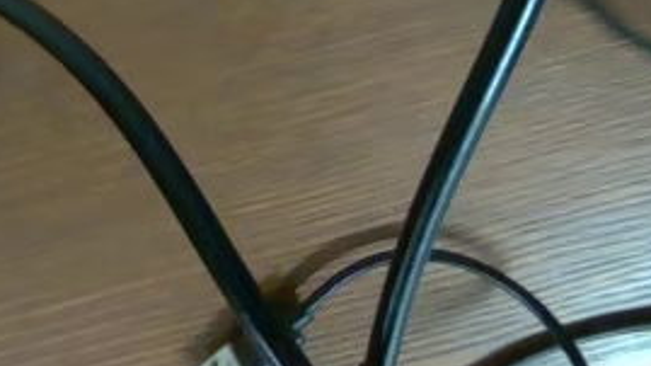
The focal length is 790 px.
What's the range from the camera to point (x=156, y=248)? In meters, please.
0.205 meters
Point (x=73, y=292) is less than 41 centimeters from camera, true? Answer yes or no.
yes
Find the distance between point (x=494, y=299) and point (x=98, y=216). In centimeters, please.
10.7 centimeters
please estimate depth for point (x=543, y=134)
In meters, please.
0.203 meters
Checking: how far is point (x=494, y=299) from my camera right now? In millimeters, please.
213 millimeters
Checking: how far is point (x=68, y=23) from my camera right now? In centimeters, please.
19.2 centimeters
